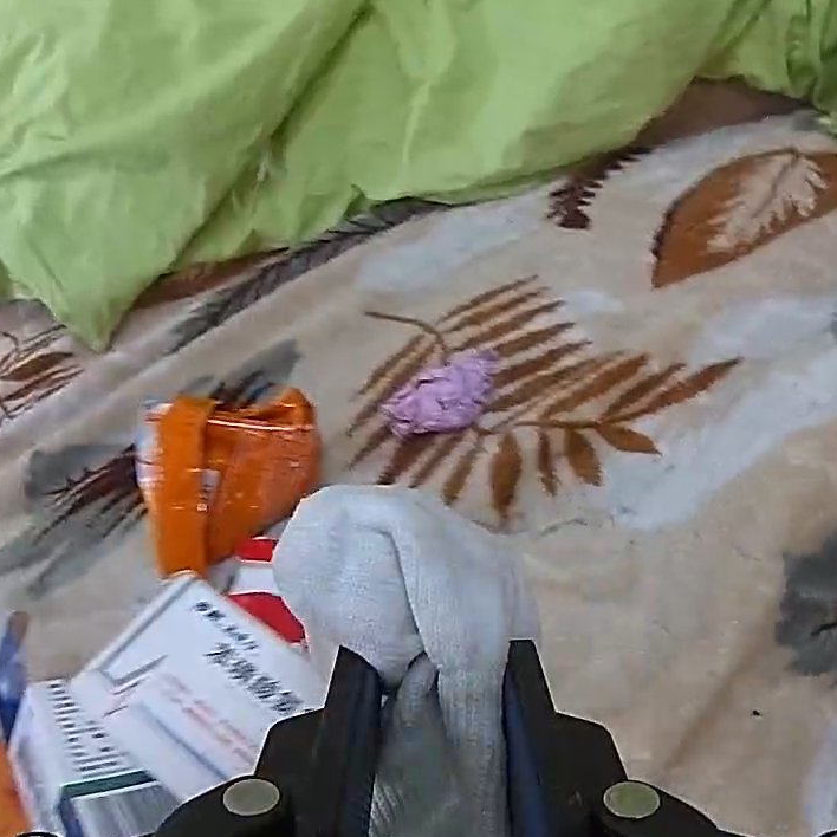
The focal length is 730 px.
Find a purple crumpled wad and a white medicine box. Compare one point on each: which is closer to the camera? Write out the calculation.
Purple crumpled wad: at (442, 389), depth ≈ 28.6 cm
White medicine box: at (194, 690), depth ≈ 17.3 cm
Compare the depths: 17.3 < 28.6
Answer: white medicine box
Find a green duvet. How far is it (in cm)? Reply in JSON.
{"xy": [383, 52], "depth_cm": 42.7}
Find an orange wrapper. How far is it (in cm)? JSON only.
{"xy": [229, 472], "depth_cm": 24.6}
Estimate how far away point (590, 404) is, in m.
0.27
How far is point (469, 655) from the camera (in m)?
0.11
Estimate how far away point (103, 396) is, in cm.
38.9
